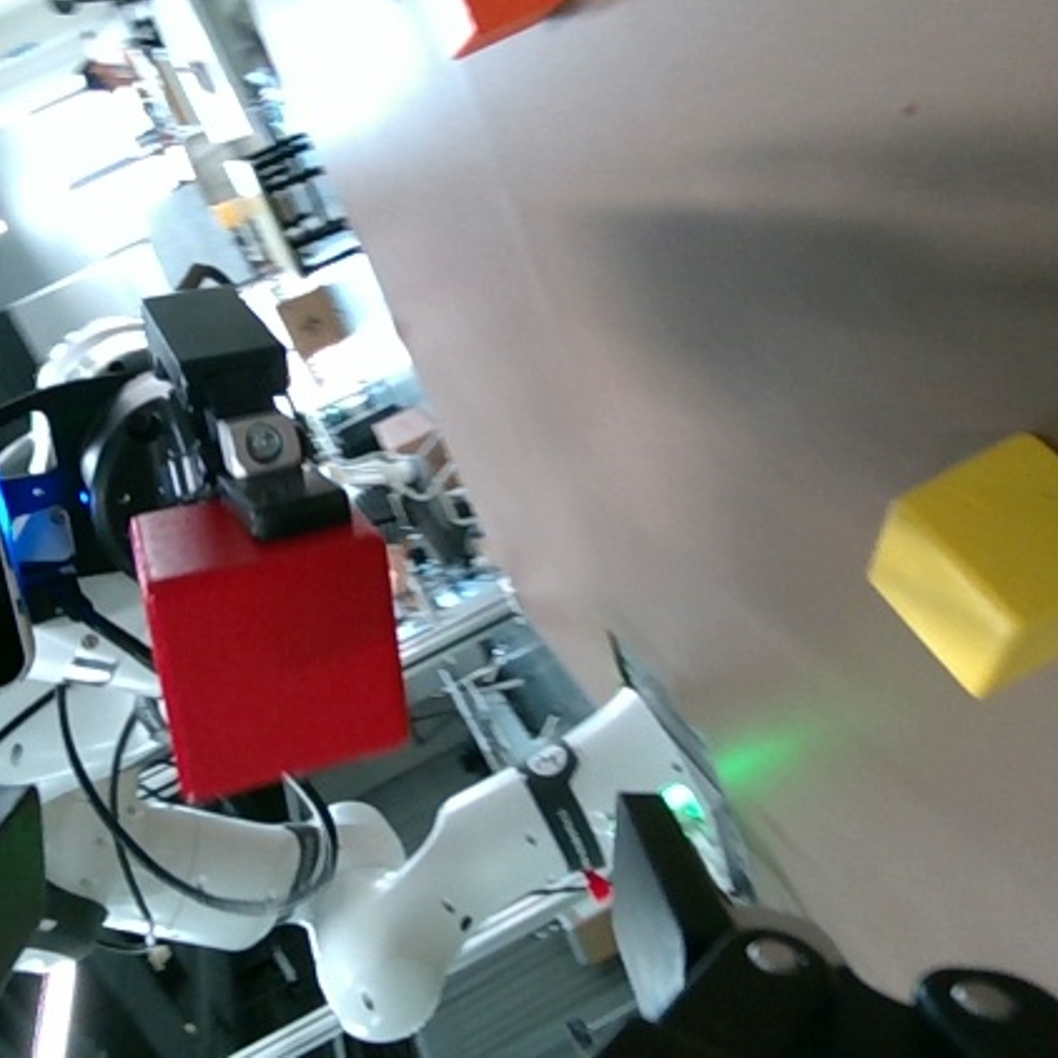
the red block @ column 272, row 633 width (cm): 6.0
